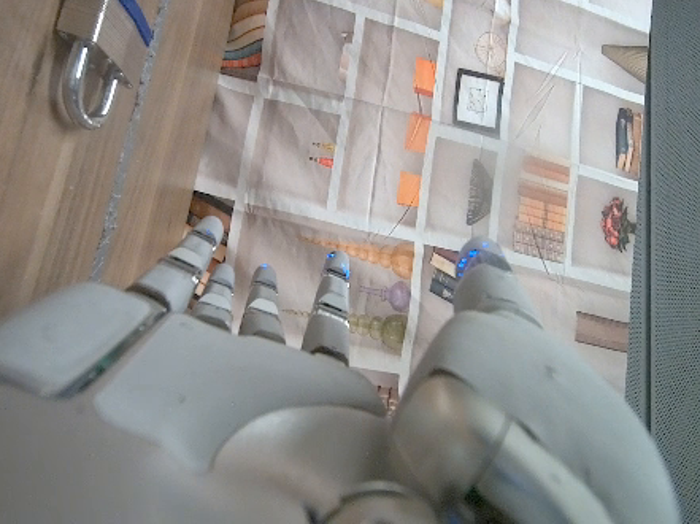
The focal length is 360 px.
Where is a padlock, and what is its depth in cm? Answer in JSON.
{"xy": [100, 23], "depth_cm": 18.6}
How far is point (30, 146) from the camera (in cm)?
18.3
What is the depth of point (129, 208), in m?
0.321
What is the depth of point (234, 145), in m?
0.578
